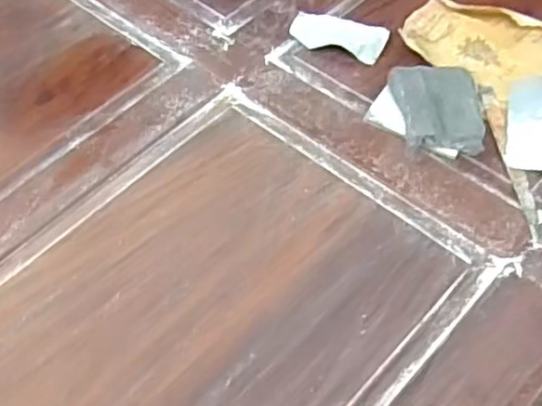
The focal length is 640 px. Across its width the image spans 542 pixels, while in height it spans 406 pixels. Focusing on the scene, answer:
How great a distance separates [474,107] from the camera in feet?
2.187

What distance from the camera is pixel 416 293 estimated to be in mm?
564

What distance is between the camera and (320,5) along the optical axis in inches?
31.17

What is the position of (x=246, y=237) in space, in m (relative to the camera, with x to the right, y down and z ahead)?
(-0.024, 0.032, 0.591)

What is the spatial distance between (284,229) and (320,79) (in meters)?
0.206

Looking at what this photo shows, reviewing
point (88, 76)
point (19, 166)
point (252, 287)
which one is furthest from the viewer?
point (88, 76)

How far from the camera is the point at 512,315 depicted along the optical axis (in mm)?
559

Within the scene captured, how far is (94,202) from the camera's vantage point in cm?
60.8

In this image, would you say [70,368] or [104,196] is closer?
[70,368]

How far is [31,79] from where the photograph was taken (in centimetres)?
69.5

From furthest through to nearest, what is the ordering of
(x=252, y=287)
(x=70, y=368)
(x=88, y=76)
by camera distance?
(x=88, y=76), (x=252, y=287), (x=70, y=368)

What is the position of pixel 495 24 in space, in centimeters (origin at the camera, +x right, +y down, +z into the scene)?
(25.2, -20.2, 76.3)

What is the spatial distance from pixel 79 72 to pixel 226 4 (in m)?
0.204

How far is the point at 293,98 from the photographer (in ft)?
2.298

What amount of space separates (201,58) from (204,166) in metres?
0.158

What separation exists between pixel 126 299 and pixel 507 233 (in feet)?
1.146

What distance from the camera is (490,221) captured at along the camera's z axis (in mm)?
616

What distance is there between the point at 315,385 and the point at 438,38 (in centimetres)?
43.4

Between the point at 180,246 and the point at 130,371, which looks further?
the point at 180,246

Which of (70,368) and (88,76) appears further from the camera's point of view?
(88,76)

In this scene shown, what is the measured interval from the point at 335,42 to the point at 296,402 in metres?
0.416

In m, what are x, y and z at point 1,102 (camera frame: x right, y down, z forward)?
(-0.297, -0.111, 0.674)

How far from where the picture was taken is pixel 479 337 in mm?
546
